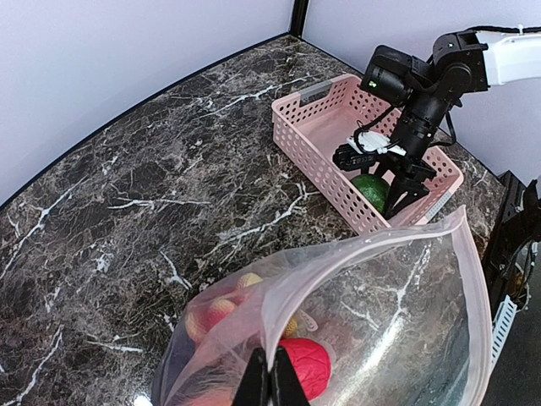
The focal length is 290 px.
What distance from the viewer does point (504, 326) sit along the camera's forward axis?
14.34 inches

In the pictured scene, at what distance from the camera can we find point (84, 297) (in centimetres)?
35.2

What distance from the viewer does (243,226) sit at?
0.431 m

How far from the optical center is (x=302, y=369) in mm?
208

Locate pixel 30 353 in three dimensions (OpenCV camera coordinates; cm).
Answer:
(-34.9, 22.3, 29.6)

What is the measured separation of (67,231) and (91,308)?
0.139m

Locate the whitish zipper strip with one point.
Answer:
[372,245]

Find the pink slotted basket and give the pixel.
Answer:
(313, 144)

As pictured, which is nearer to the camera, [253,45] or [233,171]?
[233,171]

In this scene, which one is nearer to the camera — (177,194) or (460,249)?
(460,249)

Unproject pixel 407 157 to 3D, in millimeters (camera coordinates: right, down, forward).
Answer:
(190, -61, 348)

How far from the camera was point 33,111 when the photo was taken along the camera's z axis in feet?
1.252

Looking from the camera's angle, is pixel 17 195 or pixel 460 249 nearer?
pixel 460 249

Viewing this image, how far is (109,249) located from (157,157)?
180 mm

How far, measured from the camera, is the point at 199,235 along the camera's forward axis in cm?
41.8

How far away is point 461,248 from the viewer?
0.106 metres

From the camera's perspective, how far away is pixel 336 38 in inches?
28.14

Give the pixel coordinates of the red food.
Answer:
(306,365)

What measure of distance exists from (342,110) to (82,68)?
520mm

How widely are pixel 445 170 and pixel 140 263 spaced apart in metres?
0.522
